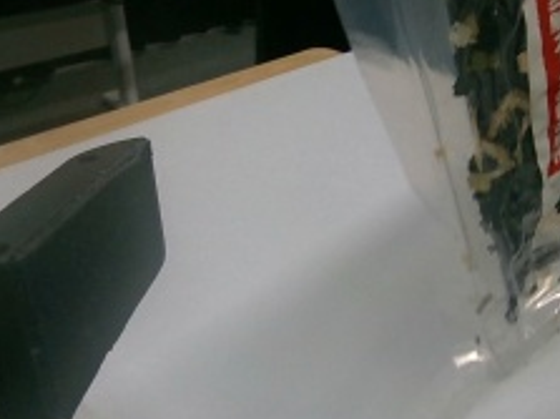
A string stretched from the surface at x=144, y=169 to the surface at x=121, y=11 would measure 1878 mm.
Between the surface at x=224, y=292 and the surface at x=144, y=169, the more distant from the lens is the surface at x=224, y=292.
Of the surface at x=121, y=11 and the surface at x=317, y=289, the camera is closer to the surface at x=317, y=289.
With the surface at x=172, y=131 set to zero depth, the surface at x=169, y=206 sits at -93 mm.
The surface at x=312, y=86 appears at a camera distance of 586 mm.
